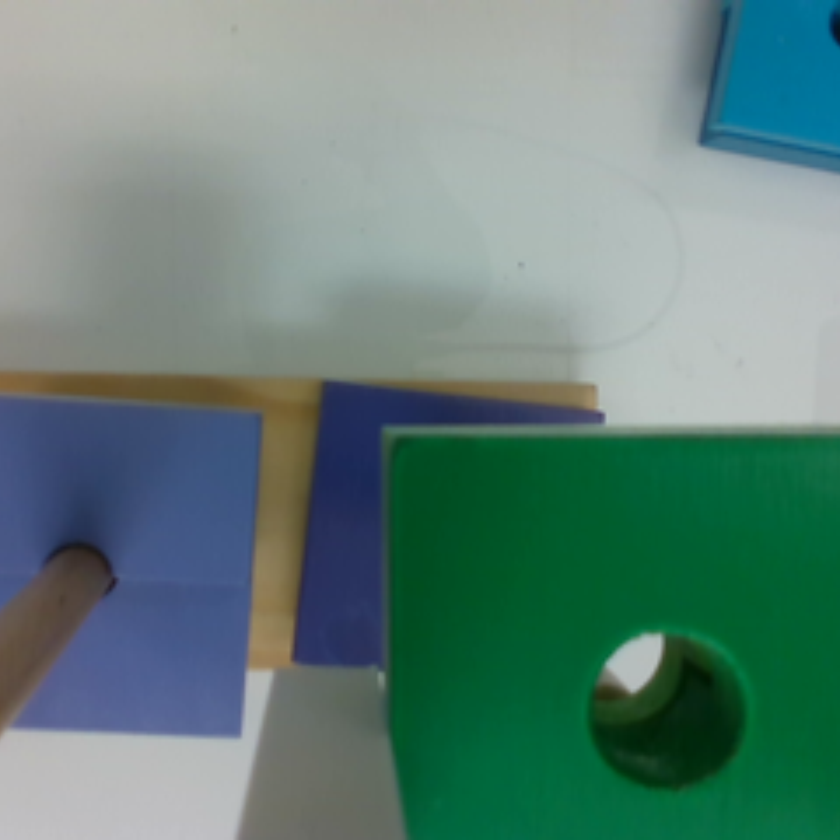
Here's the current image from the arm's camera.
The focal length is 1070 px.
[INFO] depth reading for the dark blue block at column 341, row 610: 30.2 cm
